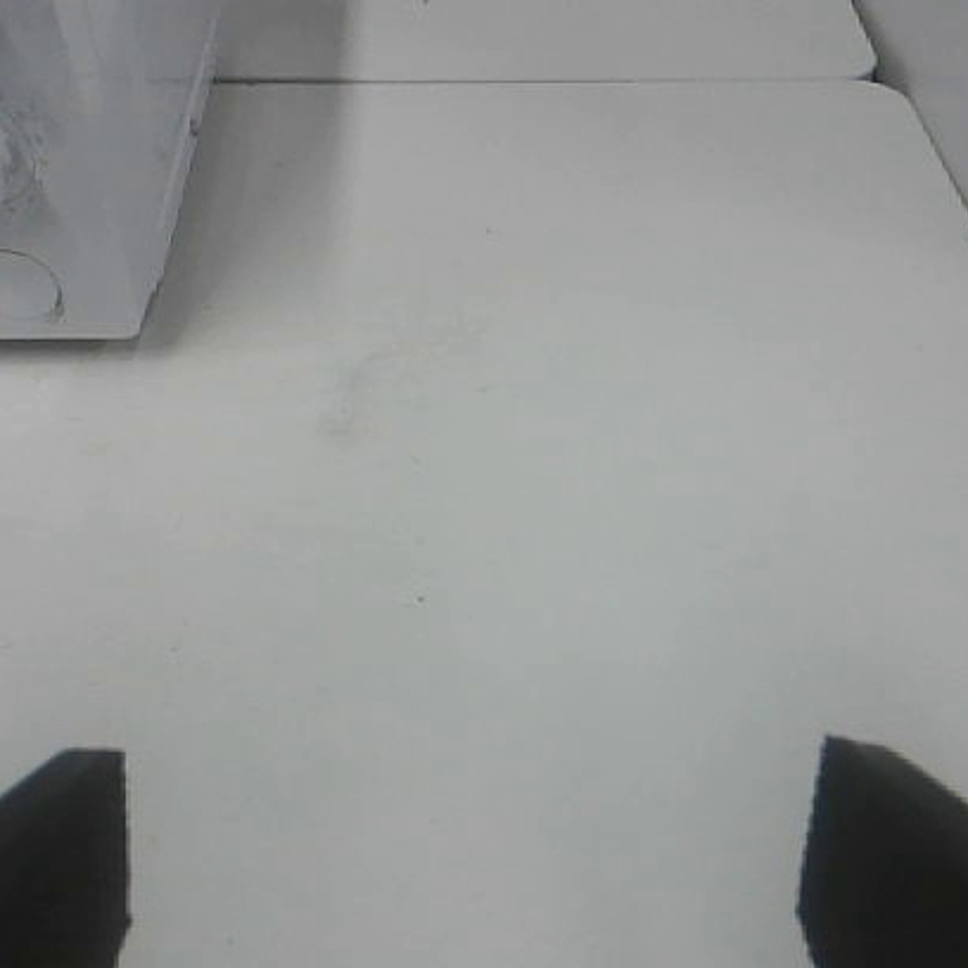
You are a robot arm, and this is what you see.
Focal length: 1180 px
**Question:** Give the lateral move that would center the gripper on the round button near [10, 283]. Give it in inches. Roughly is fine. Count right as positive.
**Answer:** -7

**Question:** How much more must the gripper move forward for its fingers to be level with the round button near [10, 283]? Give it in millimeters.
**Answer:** 394

